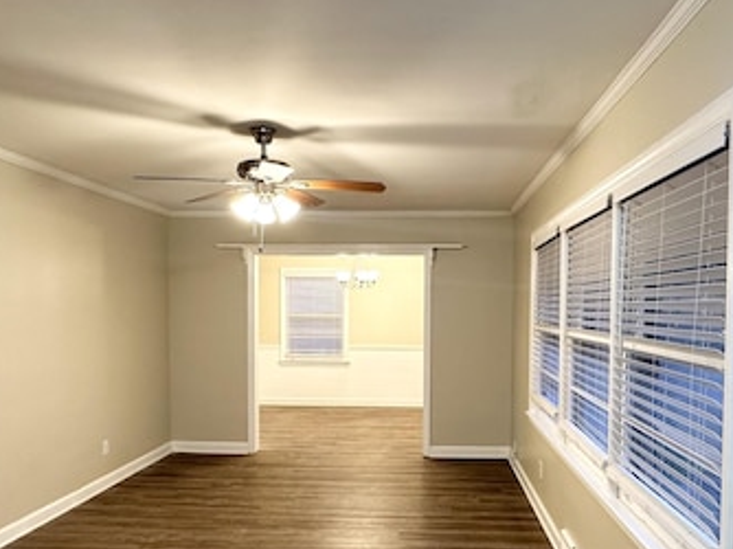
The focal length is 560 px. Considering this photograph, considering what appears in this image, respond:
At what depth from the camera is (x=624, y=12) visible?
6.02 feet

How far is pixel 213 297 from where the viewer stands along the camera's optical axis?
18.7ft

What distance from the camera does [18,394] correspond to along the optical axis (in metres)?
3.71

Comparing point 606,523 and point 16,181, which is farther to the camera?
point 16,181

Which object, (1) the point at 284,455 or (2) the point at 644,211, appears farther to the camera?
(1) the point at 284,455

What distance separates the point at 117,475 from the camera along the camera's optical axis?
4.79 meters

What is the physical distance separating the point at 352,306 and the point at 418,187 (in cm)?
460

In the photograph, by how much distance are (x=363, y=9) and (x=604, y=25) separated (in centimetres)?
81

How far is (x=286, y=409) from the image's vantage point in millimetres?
8375

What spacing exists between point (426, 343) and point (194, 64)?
3701 millimetres

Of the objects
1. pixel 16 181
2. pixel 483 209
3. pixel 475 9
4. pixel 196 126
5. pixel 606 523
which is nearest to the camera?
pixel 475 9

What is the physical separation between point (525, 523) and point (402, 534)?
2.88 ft

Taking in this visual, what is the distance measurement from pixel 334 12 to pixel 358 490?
12.2ft

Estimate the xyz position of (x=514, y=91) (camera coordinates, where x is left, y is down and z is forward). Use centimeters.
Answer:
(-66, -78, 249)

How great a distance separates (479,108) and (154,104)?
4.99ft

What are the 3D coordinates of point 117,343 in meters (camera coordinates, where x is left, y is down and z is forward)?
(2.07, 0.61, 4.85)

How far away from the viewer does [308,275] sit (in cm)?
881

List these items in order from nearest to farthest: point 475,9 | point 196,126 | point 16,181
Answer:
1. point 475,9
2. point 196,126
3. point 16,181

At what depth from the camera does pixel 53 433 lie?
4.04 m

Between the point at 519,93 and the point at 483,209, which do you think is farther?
the point at 483,209

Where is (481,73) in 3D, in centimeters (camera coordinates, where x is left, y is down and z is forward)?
(-48, -79, 232)

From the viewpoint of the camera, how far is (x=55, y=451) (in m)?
4.05

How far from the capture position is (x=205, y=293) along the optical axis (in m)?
5.73
